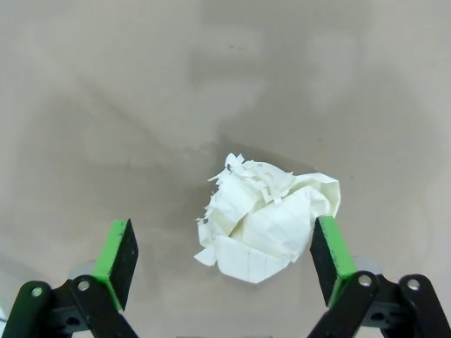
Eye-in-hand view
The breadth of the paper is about 4.6 cm.
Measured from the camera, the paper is 12.8 cm away.
